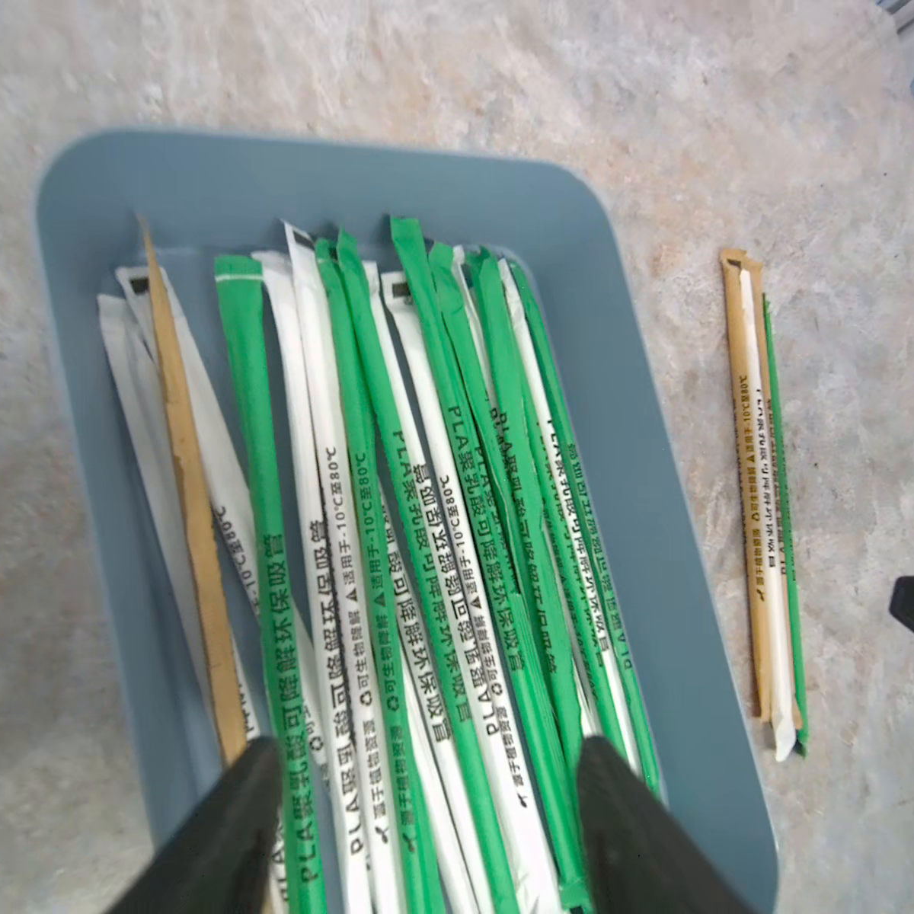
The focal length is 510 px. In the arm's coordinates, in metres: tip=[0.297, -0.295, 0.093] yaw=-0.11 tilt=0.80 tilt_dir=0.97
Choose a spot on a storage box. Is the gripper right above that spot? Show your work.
Storage box: at (684, 553)
Spot straight below the gripper: (343, 693)
Error right in the picture ≈ 0.119 m
Error up in the picture ≈ 0.038 m
Picture right, in the arm's axes = (cos(yaw), sin(yaw)) = (cos(-0.11), sin(-0.11)) = (0.994, -0.110)
Picture up, in the arm's axes = (-sin(yaw), cos(yaw)) = (0.110, 0.994)
Move = error right × picture right + error up × picture up = 0.119 × (0.994, -0.110) + 0.038 × (0.110, 0.994) = (0.122, 0.025) m
New position = tip + move = (0.297, -0.295) + (0.122, 0.025) = (0.419, -0.270) m
Length of the move = √(0.122² + 0.025²) = 0.125 m
Lined up (within 0.02 m)? 0.125 ≥ 0.02, so no
